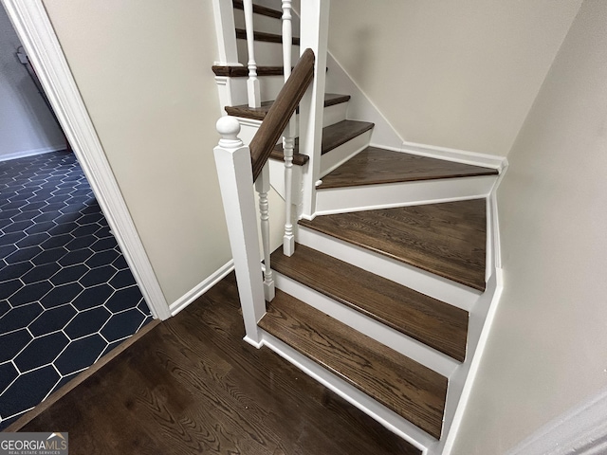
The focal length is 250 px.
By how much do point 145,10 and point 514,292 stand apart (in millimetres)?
1620

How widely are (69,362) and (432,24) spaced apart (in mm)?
2688

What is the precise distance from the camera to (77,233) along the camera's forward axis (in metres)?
2.20

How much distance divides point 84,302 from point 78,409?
2.33 ft

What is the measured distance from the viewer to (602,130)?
534mm

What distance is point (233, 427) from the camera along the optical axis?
1023 millimetres

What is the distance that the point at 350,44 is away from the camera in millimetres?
1752

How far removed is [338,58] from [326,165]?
1.00 m

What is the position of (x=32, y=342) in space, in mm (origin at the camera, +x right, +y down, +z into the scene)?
(-1462, 622, 1353)

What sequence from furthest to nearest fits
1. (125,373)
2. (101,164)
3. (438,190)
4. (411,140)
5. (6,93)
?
1. (6,93)
2. (411,140)
3. (438,190)
4. (125,373)
5. (101,164)

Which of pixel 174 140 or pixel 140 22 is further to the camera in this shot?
pixel 174 140

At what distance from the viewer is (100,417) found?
105 centimetres

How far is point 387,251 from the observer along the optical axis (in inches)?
44.1

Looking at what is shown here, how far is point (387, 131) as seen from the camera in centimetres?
183

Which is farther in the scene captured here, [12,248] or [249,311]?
[12,248]

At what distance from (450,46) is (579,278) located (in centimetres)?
158

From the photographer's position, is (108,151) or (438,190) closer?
(108,151)

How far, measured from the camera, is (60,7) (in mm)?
795

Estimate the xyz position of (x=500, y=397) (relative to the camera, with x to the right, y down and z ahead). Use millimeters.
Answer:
(435, 376, 553)

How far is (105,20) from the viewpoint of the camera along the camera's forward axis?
90cm

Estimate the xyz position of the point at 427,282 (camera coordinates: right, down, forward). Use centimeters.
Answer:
(54, 24, 110)

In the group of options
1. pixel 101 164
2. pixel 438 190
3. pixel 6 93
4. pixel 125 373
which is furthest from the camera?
pixel 6 93

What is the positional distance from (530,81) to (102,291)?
9.29 ft
